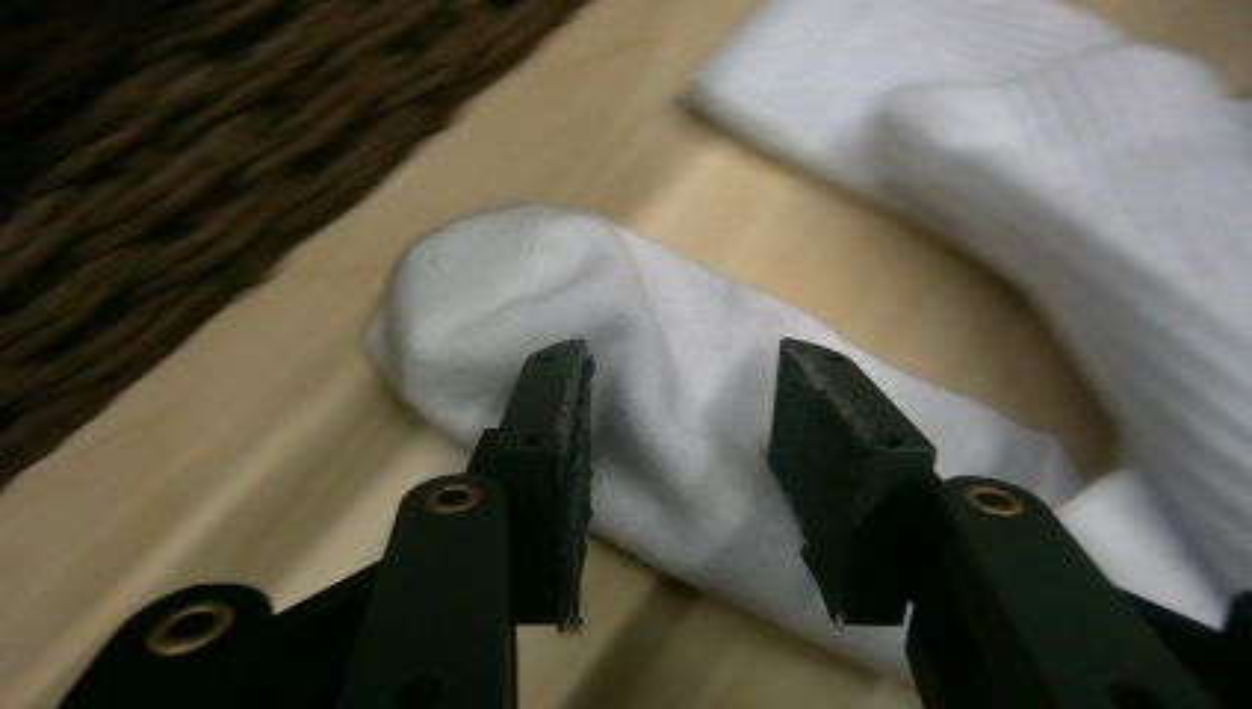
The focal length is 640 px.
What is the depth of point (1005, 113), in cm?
12.8
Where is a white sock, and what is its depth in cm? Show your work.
Position in the image: (532, 276)
Endpoints: (644, 560), (775, 302)
Apparent size = sqrt((775 - 644)^2 + (560 - 302)^2) = 289 px
True size: about 4.9 cm
Depth = focal length * true size / apparent size = 640 * 4.9 / 289 = 10.9 cm
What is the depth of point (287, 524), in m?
0.112
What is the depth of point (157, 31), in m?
0.093
